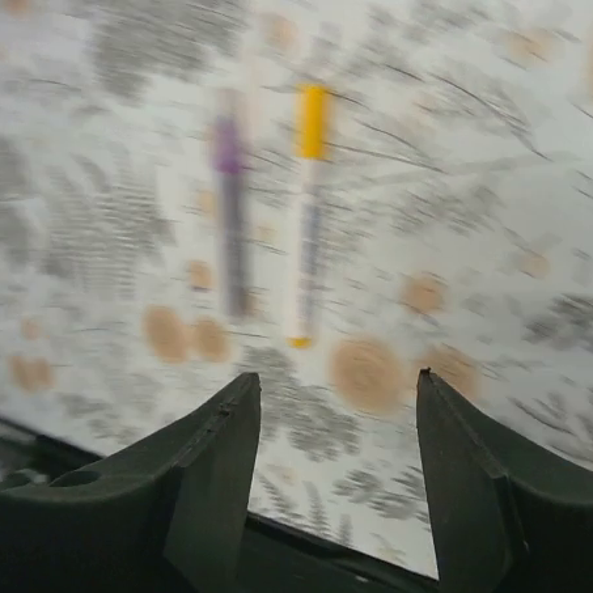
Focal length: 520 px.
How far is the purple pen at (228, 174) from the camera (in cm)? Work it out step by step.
Real size ≈ 11.6 cm
Opposite edges: (223, 91), (238, 315)
Apparent size = √((238 - 223)² + (315 - 91)²) = 225 px
Distance from the camera = focal length × real size / apparent size = 520 × 11.6 / 225 = 26.8 cm
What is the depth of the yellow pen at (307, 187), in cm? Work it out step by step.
Real size ≈ 12.6 cm
Opposite edges: (297, 347), (314, 85)
Apparent size = √((314 - 297)² + (347 - 85)²) = 263 px
Distance from the camera = focal length × real size / apparent size = 520 × 12.6 / 263 = 24.9 cm
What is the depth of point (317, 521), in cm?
30.1
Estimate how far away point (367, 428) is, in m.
0.262
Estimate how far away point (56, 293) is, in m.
0.385
